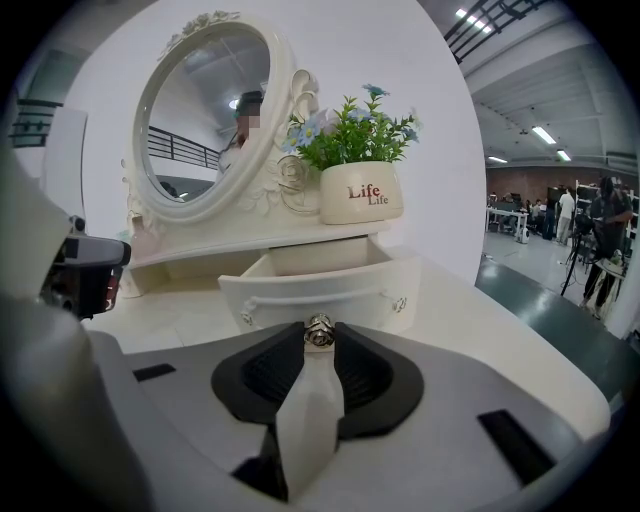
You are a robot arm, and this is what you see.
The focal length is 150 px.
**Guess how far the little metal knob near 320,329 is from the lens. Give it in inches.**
Approximately 4.0 in.

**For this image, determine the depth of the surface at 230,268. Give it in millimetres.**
292 mm, roughly.

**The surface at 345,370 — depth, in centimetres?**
Somewhere near 8.2 cm.

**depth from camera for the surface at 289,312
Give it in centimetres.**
10.8 cm, roughly.

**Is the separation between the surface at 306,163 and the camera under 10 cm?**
No.

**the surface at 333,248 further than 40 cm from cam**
No.

